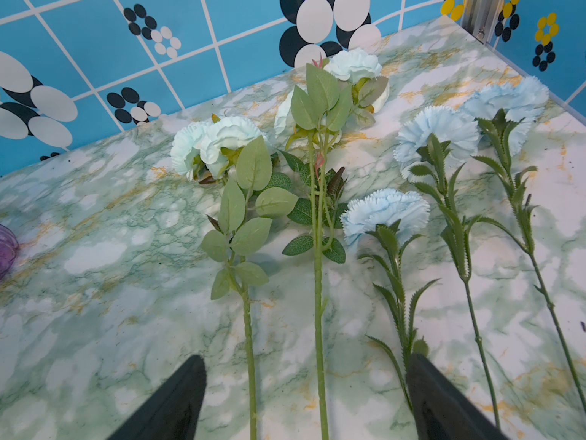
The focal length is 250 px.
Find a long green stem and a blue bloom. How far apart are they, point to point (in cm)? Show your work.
Long green stem: at (479, 340), depth ≈ 18.5 cm
Blue bloom: at (390, 205), depth ≈ 19.8 cm
Gap across the image ≈ 11.0 cm
Depth gap = 19.8 - 18.5 = 1.3 cm
Distance = sqrt(gap across the image^2 + depth gap^2) = sqrt(11.0^2 + 1.3^2) = 11.1 cm
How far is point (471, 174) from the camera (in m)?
0.26
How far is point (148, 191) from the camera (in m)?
0.36
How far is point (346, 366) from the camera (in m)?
0.20
